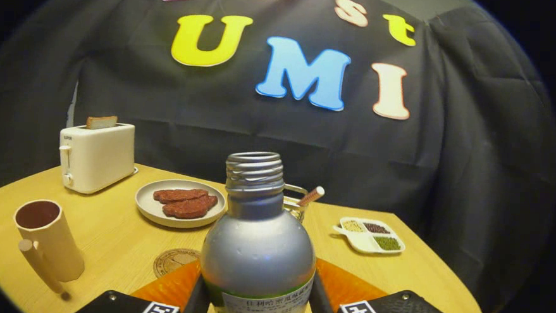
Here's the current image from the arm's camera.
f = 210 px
The camera is separated from the point at (363, 158) by 723 mm.
From the camera's viewpoint, the closer of the bottle near (257, 256) and the toaster near (97, 156) is the bottle.
The distance from the camera to the point at (245, 226) comes out to 90 mm.
